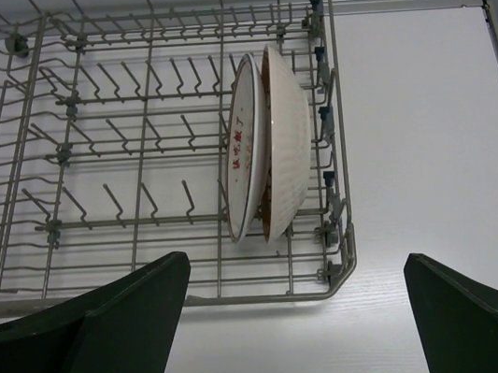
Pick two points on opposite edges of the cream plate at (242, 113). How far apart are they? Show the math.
Real size ≈ 18.4 cm
Edges: (246, 54), (246, 231)
Apparent size = 231 - 54 = 177 px
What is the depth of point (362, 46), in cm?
58.7
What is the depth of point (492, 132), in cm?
54.1
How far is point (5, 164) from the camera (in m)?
0.514
